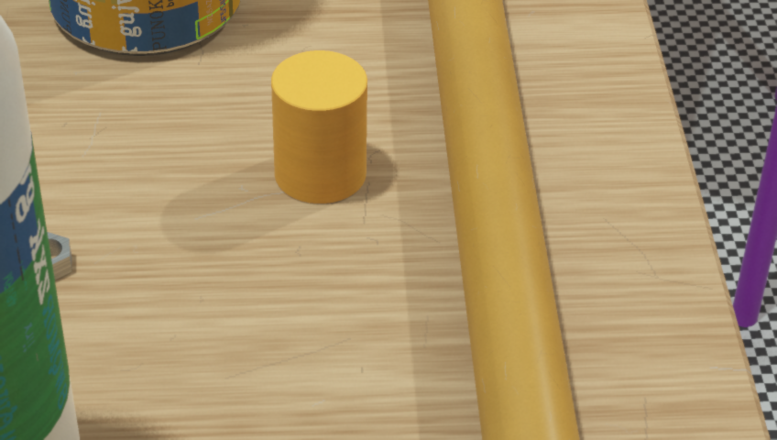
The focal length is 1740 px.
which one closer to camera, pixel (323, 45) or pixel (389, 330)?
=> pixel (389, 330)
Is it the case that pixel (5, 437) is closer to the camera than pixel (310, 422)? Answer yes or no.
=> yes
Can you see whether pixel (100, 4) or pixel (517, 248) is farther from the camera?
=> pixel (100, 4)
